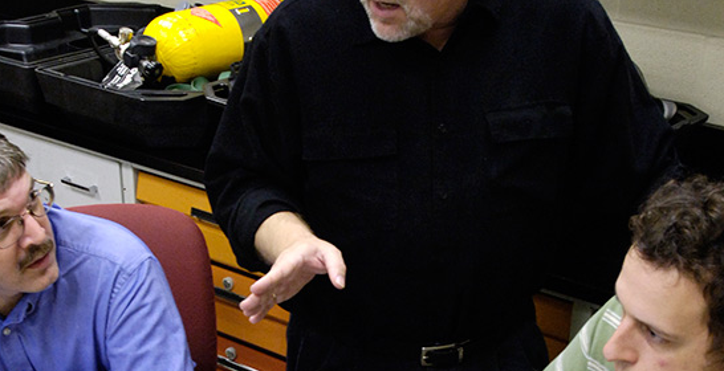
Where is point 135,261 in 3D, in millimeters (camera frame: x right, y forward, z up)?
(-370, 1631, -125)

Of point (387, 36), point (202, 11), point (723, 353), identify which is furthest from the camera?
point (202, 11)

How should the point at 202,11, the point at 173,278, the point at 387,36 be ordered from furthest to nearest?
the point at 202,11 > the point at 173,278 > the point at 387,36

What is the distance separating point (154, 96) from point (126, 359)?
32.3 inches

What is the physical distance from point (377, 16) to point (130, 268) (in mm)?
580

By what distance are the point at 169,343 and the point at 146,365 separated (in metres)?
0.05

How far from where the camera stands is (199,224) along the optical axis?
2361 mm

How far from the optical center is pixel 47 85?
7.94 feet

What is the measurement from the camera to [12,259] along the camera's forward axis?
1.53 metres

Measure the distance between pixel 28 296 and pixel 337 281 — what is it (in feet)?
2.03

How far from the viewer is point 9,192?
1517mm

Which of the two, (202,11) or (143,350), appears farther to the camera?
(202,11)

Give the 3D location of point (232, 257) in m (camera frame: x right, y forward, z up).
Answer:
(-0.30, 2.33, -0.17)

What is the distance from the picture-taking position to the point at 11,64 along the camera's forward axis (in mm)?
2445

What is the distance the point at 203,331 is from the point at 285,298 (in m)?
0.48

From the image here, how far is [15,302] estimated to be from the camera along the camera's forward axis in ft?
5.36

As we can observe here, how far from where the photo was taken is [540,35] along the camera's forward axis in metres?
1.53

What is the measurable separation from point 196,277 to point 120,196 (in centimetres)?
73

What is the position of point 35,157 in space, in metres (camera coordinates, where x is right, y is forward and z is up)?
(-0.85, 2.57, 0.07)

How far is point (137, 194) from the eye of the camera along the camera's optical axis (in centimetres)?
242

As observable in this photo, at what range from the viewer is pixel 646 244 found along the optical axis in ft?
3.69

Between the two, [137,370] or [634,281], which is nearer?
[634,281]
